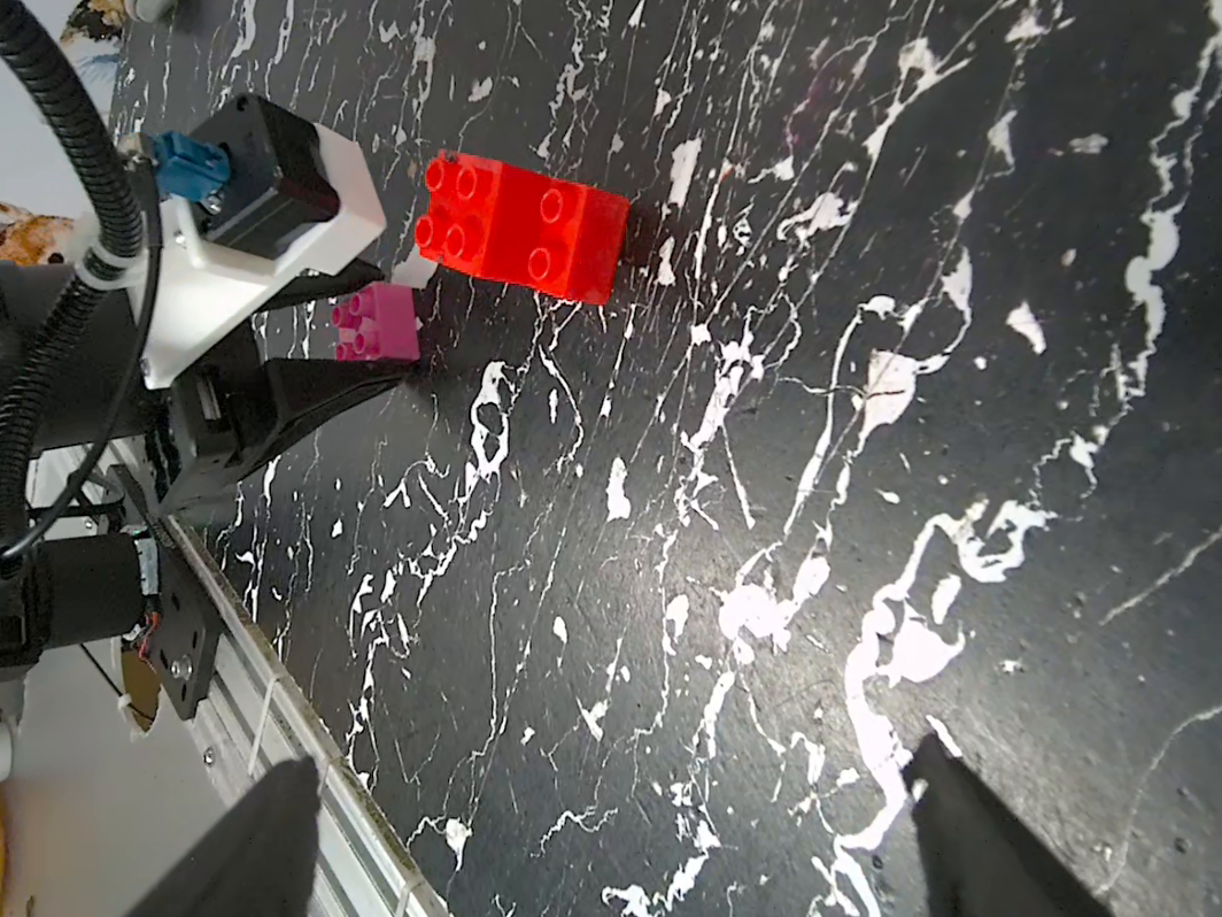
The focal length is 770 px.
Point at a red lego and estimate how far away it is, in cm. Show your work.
Location: (531, 230)
Opposite edges: (429, 204), (618, 253)
Apparent size = sqrt((618 - 429)^2 + (253 - 204)^2) = 195 px
Physical size ≈ 5.9 cm
Distance from the camera = focal length * physical size / apparent size = 770 * 5.9 / 195 = 23.3 cm
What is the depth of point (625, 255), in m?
0.263
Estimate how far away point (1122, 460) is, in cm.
16.8
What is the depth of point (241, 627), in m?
0.441
